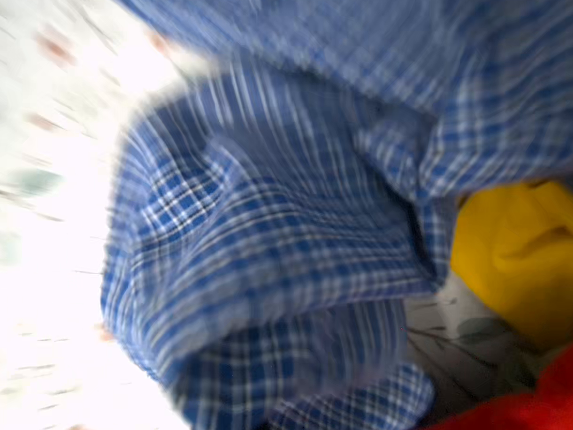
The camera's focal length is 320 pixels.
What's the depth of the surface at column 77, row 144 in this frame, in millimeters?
Roughly 151 mm.

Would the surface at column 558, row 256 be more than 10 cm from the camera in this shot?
Yes

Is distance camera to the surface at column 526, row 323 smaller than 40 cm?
Yes

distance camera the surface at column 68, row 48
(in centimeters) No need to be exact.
Estimated at 14 cm.

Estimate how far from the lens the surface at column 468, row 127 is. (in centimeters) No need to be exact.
10 cm, roughly.

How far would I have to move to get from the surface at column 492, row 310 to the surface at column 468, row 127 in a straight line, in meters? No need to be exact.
Straight line: 0.12 m.

